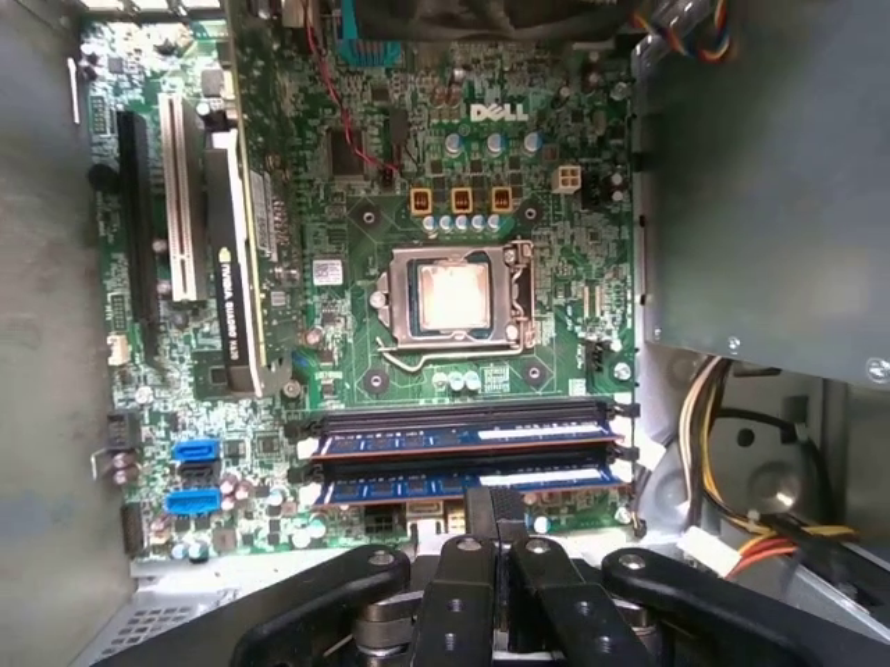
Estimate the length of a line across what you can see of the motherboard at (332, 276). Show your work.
Physical size ≈ 24.3 cm
Edges: (104, 286), (632, 264)
Apparent size = sqrt((632 - 104)^2 + (286 - 264)^2) = 528 px
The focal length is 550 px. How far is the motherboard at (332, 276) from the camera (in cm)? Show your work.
Depth = focal length * physical size / apparent size = 550 * 24.3 / 528 = 25.3 cm
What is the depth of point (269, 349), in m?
0.187
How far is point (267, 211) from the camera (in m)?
0.194
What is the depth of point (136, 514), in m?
0.250
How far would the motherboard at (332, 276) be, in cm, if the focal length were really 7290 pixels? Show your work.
Depth = focal length * physical size / apparent size = 7290 * 24.3 / 528 = 335.5 cm
